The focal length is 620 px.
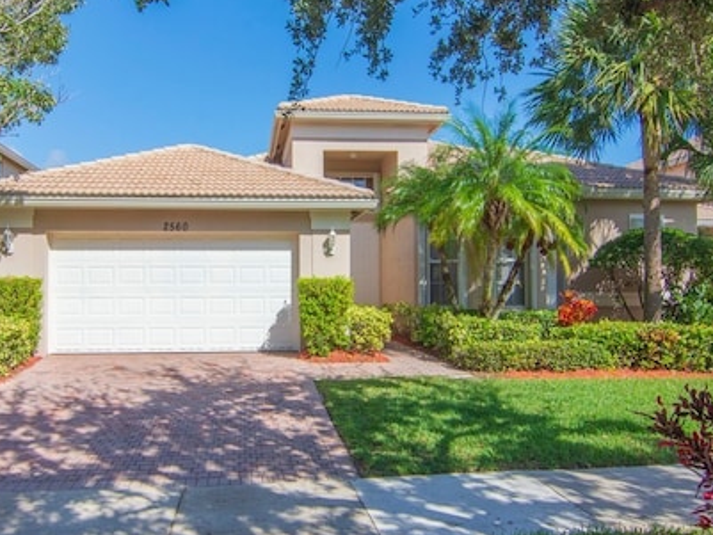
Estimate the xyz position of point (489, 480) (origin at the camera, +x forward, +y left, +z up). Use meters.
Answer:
(5.62, -1.15, -1.87)

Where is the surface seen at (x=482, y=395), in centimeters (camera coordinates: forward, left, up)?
(895, -173, -179)

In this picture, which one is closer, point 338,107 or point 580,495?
point 580,495

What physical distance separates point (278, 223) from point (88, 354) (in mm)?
4766

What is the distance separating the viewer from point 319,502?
198 inches

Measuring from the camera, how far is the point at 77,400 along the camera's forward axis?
27.3 ft

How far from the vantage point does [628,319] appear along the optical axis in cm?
1546

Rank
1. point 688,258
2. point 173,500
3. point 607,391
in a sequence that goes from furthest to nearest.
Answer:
point 688,258 > point 607,391 > point 173,500

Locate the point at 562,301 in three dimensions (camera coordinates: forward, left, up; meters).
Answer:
(15.01, -4.69, -0.78)

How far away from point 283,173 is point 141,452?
8.90 metres

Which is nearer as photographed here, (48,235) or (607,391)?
(607,391)

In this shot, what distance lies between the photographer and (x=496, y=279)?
1444cm

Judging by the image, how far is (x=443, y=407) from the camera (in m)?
8.17

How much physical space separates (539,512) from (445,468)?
113cm

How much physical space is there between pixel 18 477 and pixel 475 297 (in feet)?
40.2

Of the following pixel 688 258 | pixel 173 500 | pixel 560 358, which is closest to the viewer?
pixel 173 500

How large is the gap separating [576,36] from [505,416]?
181 inches

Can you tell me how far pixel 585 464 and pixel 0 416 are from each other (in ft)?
22.1

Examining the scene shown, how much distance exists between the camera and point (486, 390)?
9.31 meters

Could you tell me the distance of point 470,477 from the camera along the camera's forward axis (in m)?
5.69

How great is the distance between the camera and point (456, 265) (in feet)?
54.2

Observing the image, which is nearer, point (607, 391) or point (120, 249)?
point (607, 391)

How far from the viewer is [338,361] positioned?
11.8 metres
